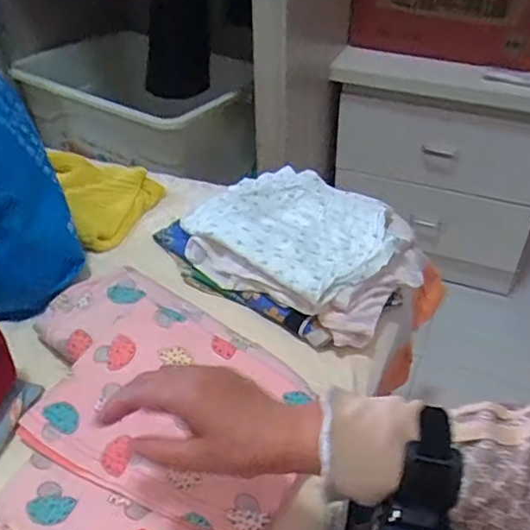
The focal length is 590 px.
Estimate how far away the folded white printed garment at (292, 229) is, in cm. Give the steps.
Endpoints: (181, 220), (403, 238)
Actual size ≈ 25.3 cm
Size in pixels = √((403 − 181)² + (238 − 220)²) = 223 px
Distance from the camera = focal length × actual size ÷ size in pixels = 590 × 25.3 ÷ 223 = 66.9 cm
